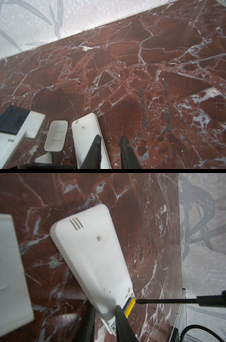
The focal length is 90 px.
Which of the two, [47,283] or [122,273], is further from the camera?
[122,273]

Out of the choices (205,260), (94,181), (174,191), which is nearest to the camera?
(94,181)

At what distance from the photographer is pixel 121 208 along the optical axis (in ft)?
0.422

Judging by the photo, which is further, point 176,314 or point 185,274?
point 185,274

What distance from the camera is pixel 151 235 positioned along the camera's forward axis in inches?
7.98

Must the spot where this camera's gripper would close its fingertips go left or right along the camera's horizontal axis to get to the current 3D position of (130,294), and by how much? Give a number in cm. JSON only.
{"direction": "right", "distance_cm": 3.0}

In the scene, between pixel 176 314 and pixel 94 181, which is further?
pixel 176 314

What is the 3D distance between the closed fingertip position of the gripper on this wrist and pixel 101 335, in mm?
37

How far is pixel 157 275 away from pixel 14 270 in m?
0.242

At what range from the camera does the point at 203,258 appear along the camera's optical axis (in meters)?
0.434

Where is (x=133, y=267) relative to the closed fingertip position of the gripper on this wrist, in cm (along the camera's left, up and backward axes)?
(-4.0, 3.5, -6.0)

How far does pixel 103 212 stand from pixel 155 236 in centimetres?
16.9

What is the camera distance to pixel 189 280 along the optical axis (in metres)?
0.494

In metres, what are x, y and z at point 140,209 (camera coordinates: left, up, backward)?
(-0.047, 0.077, -0.167)

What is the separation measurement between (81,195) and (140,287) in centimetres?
15.6

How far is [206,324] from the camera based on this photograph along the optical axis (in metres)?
0.513

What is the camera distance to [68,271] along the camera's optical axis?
0.078 m

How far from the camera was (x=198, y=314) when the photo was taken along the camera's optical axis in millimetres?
521

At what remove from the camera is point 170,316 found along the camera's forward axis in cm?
32.6

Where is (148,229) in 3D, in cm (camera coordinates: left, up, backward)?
(-6.7, 5.1, -18.9)

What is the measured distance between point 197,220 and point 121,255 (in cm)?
46.5

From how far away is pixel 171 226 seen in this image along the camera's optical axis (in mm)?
307

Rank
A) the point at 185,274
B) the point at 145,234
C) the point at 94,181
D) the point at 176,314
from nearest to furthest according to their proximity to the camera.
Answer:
the point at 94,181 < the point at 145,234 < the point at 176,314 < the point at 185,274

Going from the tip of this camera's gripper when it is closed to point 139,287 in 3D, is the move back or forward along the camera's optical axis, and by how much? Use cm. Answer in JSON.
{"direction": "forward", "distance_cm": 7.6}

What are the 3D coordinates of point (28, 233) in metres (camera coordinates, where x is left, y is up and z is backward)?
(0.056, 0.015, -0.058)

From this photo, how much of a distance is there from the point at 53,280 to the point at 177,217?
1.423 ft

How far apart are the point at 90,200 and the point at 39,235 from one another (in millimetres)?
57
